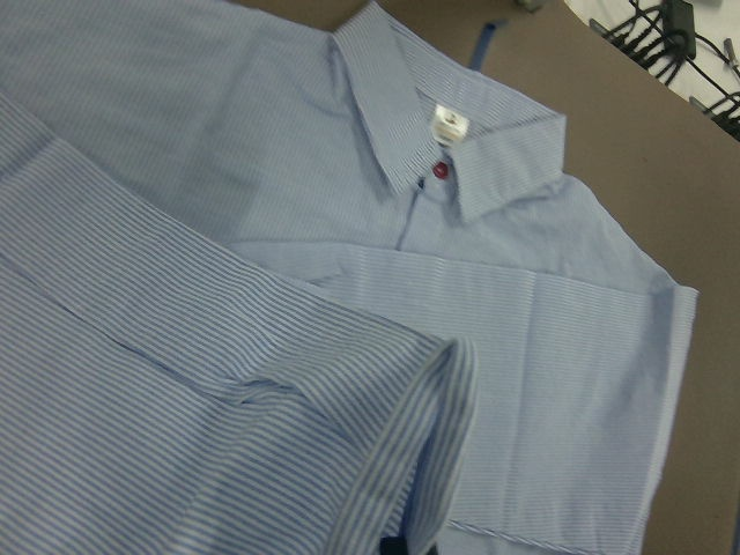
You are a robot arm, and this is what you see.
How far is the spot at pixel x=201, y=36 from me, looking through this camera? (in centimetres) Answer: 29.4 centimetres
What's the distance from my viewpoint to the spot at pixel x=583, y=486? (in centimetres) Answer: 38.9 centimetres
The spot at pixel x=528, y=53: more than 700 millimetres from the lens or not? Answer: no
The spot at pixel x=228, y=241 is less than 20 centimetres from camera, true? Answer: no
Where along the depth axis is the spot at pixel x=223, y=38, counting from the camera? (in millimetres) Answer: 299 millimetres
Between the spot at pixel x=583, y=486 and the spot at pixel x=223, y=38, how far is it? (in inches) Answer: 14.9 inches
